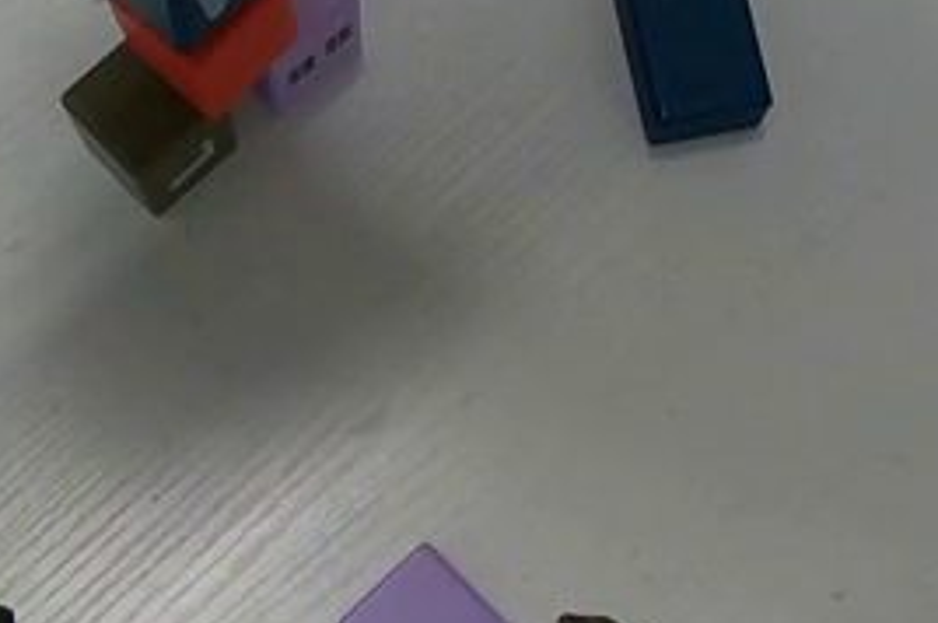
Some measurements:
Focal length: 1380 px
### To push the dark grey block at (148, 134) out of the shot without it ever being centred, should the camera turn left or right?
Right

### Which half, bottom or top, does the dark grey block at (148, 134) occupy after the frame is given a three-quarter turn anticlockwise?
Top

